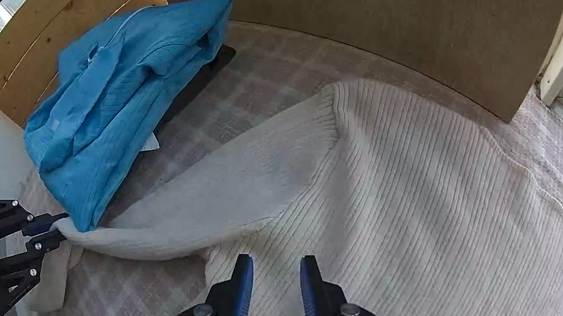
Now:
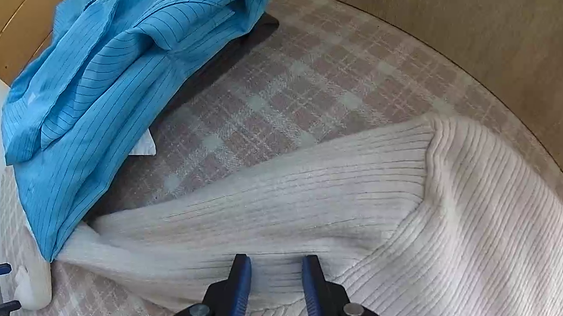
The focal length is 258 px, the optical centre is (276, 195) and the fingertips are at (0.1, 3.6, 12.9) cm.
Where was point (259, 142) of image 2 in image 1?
[229, 128]
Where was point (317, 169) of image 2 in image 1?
[267, 135]
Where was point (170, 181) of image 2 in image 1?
[171, 166]
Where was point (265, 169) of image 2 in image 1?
[233, 144]
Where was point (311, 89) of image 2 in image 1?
[260, 89]
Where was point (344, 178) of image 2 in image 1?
[286, 138]
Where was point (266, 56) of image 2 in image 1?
[227, 74]
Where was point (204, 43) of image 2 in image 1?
[184, 70]
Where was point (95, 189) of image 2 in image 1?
[118, 176]
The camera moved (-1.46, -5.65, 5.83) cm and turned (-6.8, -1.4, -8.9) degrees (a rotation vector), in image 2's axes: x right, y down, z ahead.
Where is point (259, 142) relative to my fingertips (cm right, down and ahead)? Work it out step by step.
In image 1: (229, 128)
Lens distortion: small
Without the rotation = (229, 128) rotated by (6.8, 1.4, 8.9) degrees = (247, 88)
Disparity in y = 88 - 142 = -54 px
Pixels from centre = 88 - 195 = -107 px
Depth = (focal length × move down - pixels from centre × move ahead) / disparity = (258 × (-5.65) - (-107) × 5.83) / (-54) = (-1457.7 - (-623.81)) / (-54) = -833.89 / (-54) = 15.4 cm
Right of the camera = (x - centre x) × depth / focal length = (259 - 276) × 15.4 / 258 = -1.0 cm
Down from the camera = (y - centre y) × depth / focal length = (142 - 195) × 15.4 / 258 = -3.2 cm
From the fingertips = (right, down, depth) - fingertips = (-1.0, -3.2, 15.4) - (0.1, 3.6, 12.9) = (-1.1, -6.8, 2.5) cm
Would the fingertips close on that exact spot? no
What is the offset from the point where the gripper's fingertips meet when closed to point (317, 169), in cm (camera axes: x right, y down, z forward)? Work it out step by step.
In image 1: (267, 135)
Lens distortion: small
Without the rotation = (267, 135) rotated by (6.8, 1.4, 8.9) degrees = (285, 102)
Disparity in y = 102 - 169 = -67 px
Pixels from centre = 102 - 195 = -93 px
Depth = (focal length × move down - pixels from centre × move ahead) / disparity = (258 × (-5.65) - (-93) × 5.83) / (-67) = (-1457.7 - (-542.19)) / (-67) = -915.51 / (-67) = 13.7 cm
Right of the camera = (x - centre x) × depth / focal length = (317 - 276) × 13.7 / 258 = 2.2 cm
Down from the camera = (y - centre y) × depth / focal length = (169 - 195) × 13.7 / 258 = -1.4 cm
From the fingertips = (right, down, depth) - fingertips = (2.2, -1.4, 13.7) - (0.1, 3.6, 12.9) = (2.1, -5.0, 0.8) cm
Would the fingertips close on that exact spot? no
